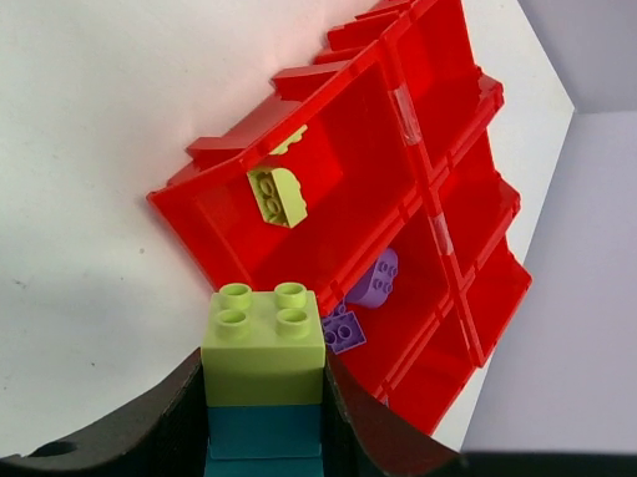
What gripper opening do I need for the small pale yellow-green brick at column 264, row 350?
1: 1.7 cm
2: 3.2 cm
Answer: 2
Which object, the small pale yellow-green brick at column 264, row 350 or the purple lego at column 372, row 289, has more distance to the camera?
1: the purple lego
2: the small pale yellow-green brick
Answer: 1
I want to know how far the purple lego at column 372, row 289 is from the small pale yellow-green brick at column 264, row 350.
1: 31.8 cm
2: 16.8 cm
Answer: 1
